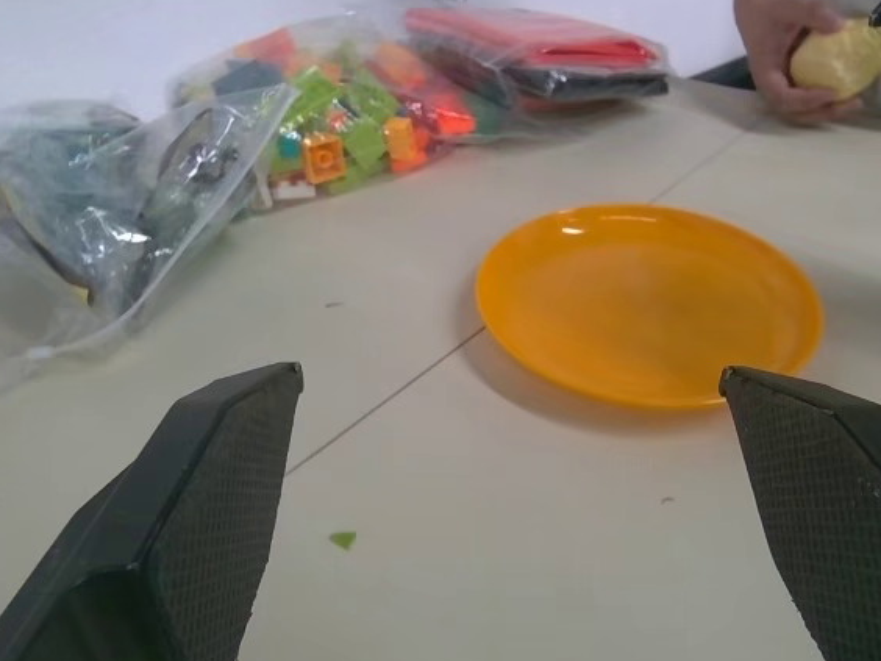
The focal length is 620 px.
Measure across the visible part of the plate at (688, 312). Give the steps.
True span ≈ 18.9 cm
Edge pixels: (477, 282), (823, 332)
Apparent span = √((823 − 477)² + (332 − 282)²) = 350 px
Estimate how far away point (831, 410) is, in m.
0.076
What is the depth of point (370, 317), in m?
0.384
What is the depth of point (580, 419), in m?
0.306
